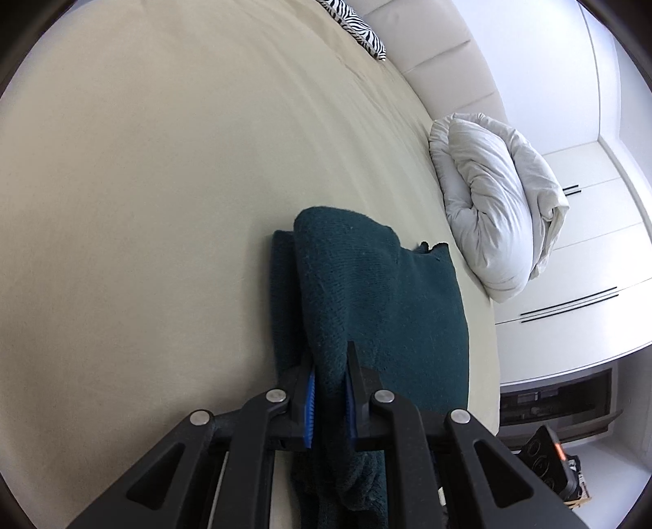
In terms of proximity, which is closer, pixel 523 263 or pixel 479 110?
pixel 523 263

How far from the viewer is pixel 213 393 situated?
8.8 cm

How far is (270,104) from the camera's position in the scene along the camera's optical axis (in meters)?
0.170

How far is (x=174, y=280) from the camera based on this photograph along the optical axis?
91 millimetres

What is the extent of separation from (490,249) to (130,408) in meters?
0.711

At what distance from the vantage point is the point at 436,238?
0.444 metres

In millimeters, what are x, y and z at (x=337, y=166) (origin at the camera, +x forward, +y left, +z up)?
(220, -10, 91)

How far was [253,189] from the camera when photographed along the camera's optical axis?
13.7cm

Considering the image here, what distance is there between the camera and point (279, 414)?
0.069m

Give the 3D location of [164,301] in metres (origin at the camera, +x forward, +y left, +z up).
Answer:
(0.085, 0.064, -0.014)

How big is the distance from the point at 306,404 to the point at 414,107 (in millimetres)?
1276

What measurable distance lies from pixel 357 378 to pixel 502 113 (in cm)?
211.9

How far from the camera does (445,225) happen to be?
57.0cm

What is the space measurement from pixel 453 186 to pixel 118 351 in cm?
83.5

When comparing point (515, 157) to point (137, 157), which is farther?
point (515, 157)

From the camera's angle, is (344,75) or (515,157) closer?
(344,75)

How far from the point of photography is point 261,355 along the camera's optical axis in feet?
0.370

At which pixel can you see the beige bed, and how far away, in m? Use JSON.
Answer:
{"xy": [162, 182], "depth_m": 0.094}
